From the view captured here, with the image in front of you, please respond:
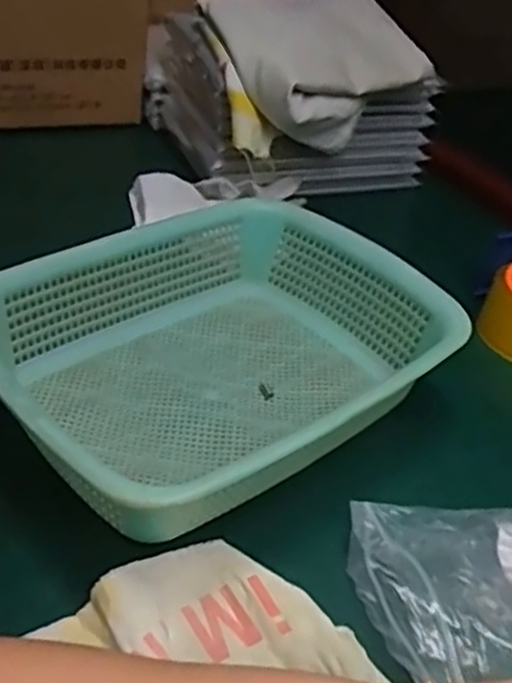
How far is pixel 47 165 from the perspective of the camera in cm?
86.7

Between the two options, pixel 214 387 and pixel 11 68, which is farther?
pixel 11 68

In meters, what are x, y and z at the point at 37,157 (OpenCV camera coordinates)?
(-0.264, -0.223, 0.857)

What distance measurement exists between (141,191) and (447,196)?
35.6cm

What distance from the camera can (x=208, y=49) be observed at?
69.5 centimetres

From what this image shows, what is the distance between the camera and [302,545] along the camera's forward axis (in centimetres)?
42.6

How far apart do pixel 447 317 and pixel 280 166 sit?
305 mm

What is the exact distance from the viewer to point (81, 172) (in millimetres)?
883

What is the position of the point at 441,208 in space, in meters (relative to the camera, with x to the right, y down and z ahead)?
(0.210, -0.152, 0.851)

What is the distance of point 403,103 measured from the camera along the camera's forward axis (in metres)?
0.760

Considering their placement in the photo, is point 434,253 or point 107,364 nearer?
point 107,364

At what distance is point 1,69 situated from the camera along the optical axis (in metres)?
0.760

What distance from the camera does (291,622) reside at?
372 millimetres

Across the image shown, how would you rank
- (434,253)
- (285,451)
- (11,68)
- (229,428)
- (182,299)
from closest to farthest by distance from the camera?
(285,451) < (229,428) < (182,299) < (11,68) < (434,253)

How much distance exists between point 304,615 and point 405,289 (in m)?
0.250

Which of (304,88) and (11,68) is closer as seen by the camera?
(304,88)

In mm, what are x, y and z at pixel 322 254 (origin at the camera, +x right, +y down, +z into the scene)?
(51, -69, 575)

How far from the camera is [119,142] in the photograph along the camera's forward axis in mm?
885

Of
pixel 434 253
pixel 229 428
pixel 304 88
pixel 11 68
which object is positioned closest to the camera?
pixel 229 428

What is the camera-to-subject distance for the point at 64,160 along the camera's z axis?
87.0cm

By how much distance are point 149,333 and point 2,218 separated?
44.7cm

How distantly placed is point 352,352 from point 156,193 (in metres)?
0.280

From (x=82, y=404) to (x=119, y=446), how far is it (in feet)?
0.146
